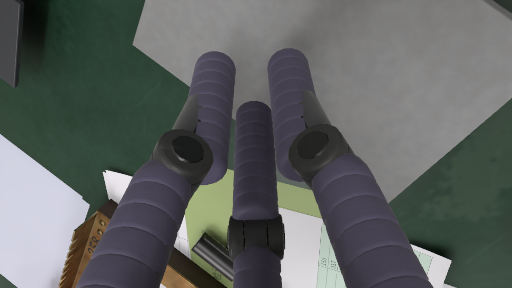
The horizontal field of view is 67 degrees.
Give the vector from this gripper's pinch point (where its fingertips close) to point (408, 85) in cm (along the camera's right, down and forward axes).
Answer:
(6.1, -0.9, 2.3)

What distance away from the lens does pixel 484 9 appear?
0.428 feet

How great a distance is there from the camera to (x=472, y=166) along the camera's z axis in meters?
0.206

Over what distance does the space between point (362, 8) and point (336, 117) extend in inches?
1.87

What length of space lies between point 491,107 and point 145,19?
0.156m

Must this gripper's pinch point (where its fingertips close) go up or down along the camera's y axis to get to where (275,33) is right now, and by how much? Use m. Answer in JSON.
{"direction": "up", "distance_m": 0.033}

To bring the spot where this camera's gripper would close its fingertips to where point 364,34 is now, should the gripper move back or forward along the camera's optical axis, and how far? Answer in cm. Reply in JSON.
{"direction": "forward", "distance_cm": 2.1}

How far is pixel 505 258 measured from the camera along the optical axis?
0.224 m

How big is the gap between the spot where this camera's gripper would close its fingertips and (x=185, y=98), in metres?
0.144

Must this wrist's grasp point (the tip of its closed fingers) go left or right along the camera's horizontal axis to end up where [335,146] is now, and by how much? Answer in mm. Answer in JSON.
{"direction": "right", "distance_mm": 19}

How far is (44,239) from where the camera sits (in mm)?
454

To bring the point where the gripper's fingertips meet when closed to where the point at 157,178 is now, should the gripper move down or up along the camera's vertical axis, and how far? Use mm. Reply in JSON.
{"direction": "down", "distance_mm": 21}

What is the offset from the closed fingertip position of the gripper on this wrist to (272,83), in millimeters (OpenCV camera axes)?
(6, -5, -11)

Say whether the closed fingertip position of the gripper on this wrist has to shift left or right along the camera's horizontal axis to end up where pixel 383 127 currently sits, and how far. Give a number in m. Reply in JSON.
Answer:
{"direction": "right", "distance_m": 0.056}

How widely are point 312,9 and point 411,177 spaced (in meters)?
0.085

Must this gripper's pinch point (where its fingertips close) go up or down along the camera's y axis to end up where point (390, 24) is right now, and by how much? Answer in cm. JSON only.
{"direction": "up", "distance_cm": 3.1}

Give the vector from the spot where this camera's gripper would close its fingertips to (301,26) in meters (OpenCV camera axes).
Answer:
(0.020, -0.035, 0.029)

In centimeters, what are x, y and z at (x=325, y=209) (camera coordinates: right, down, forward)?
(1.4, 1.4, 8.0)

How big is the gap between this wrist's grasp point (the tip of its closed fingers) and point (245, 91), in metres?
0.057

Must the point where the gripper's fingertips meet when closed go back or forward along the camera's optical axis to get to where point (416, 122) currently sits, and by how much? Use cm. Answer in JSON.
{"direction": "forward", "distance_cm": 2.9}
